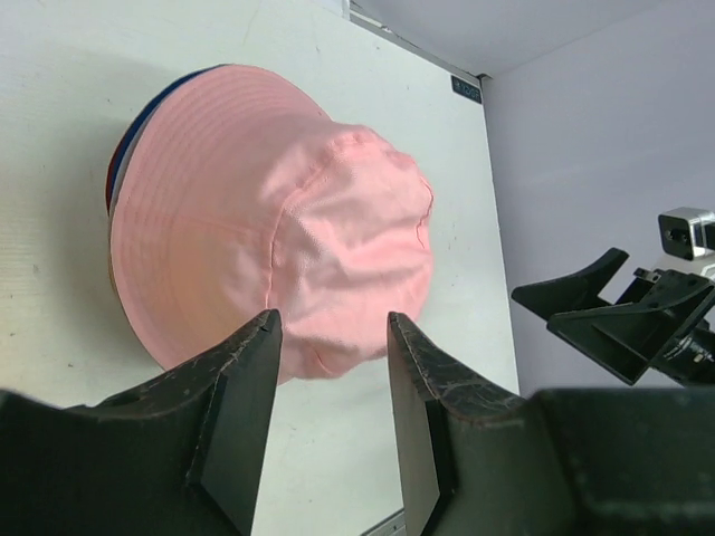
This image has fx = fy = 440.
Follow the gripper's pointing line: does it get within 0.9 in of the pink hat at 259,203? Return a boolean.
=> false
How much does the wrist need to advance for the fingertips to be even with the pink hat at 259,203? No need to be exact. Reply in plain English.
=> The axial distance from the jaws to the pink hat at 259,203 is 0.09 m.
